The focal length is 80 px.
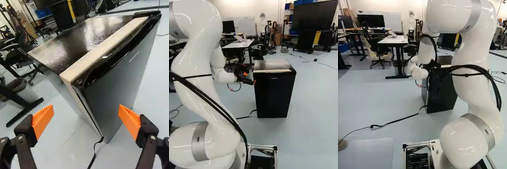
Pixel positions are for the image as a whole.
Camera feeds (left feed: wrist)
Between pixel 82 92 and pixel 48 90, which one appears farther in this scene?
pixel 48 90

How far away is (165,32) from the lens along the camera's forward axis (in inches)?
67.51

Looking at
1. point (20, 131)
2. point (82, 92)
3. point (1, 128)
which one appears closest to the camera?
point (20, 131)

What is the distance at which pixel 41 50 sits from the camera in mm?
393

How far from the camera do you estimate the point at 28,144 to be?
0.098 m

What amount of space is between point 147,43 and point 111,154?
0.812 metres

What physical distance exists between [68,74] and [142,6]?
17.016ft

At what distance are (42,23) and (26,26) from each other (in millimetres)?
664

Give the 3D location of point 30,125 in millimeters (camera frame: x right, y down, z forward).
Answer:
(-75, 57, 115)

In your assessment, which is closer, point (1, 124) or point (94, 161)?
point (94, 161)

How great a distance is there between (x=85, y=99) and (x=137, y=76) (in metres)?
0.368

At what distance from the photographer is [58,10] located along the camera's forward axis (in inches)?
124.35

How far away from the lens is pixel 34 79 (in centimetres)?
176.7

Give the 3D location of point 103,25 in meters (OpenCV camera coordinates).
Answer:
(0.087, -0.276, 0.401)

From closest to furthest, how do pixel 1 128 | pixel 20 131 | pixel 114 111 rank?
1. pixel 20 131
2. pixel 114 111
3. pixel 1 128

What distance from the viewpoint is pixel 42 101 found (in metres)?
1.278

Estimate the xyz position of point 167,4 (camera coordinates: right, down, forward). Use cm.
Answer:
(303.0, -293.8, 290.2)

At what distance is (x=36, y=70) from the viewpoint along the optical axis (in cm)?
176.6

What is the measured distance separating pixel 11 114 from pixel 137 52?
1714 mm

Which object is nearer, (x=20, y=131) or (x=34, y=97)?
(x=20, y=131)

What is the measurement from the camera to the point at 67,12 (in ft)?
10.602

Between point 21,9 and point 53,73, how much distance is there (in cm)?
486.3

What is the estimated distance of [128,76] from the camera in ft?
1.125
